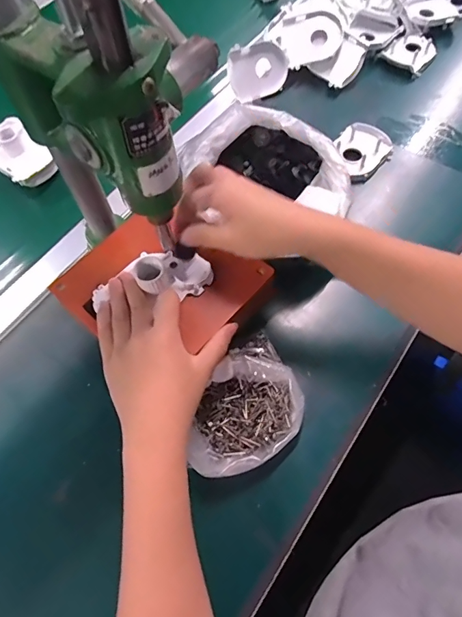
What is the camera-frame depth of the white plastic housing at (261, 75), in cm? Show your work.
Edge pixels: (258, 41), (258, 99)
Actual span across the line of sight ≈ 8.2 cm
Span in pixels = 99 − 41 = 58 px
Focal length ≈ 420 px
Distance = focal length × actual span / span in pixels = 420 × 8.2 / 58 = 59.4 cm
